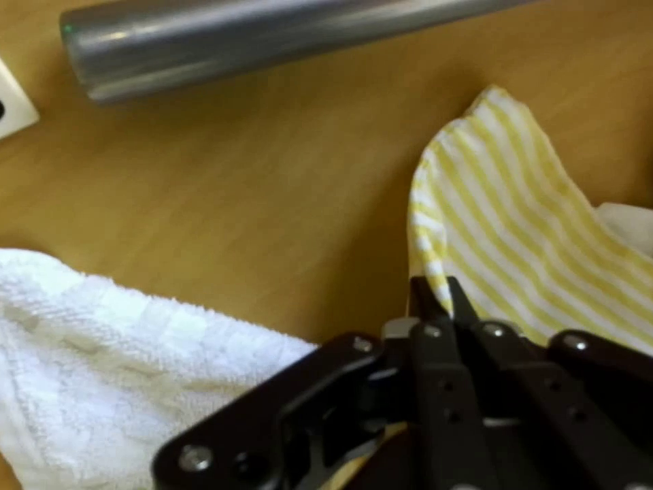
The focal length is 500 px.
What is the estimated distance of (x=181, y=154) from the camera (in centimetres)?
14.6

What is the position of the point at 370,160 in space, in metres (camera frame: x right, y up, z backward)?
(0.015, 0.028, -0.164)

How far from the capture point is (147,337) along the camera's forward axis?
147 mm

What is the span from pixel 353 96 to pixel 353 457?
10.3cm

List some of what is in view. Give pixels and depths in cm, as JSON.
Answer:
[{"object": "white cloth", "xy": [79, 375], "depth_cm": 15.2}, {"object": "yellow-striped towel", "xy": [541, 232], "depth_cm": 18.4}, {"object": "worktop", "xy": [249, 190], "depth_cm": 15.6}, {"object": "metal handle", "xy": [215, 43], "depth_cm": 11.7}]

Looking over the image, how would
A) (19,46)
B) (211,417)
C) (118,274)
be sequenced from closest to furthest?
1. (211,417)
2. (19,46)
3. (118,274)

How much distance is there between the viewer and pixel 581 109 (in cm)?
18.1

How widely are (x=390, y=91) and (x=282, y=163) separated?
0.041 meters

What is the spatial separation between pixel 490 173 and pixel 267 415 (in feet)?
0.386

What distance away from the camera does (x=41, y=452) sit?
0.157 m

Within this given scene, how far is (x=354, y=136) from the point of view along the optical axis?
15.9cm

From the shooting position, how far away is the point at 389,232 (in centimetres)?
17.7

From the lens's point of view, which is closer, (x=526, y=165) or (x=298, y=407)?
(x=298, y=407)

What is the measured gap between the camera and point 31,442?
0.155m

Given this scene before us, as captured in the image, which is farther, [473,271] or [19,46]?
[473,271]

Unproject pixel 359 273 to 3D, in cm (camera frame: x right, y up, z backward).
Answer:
(1.2, -1.0, -17.9)

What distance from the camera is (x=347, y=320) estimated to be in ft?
0.609

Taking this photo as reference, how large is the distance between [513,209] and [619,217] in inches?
1.95
